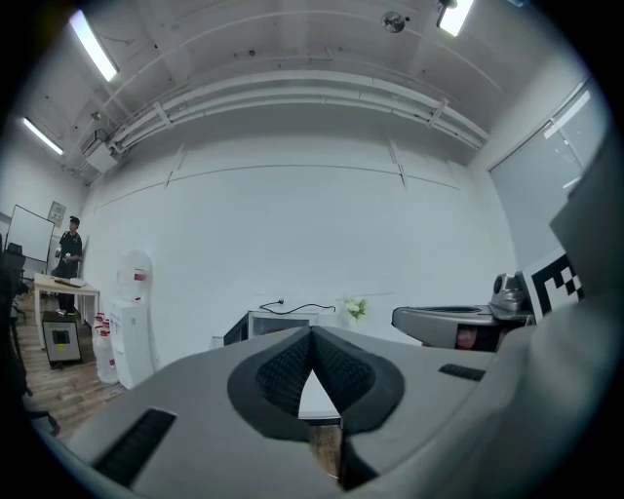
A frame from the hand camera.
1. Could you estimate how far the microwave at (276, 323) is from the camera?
about 0.73m
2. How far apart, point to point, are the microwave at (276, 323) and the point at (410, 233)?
about 1.26m
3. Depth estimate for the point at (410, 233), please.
about 1.15m
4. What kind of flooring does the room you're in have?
Wood-look flooring
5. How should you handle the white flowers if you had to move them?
Gently, without crushing the petals
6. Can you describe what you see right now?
I see my grey gripper in front of a large white wall in an office-like room, with white flowers, a water dispenser, and a person in dark clothes standing off to the left.
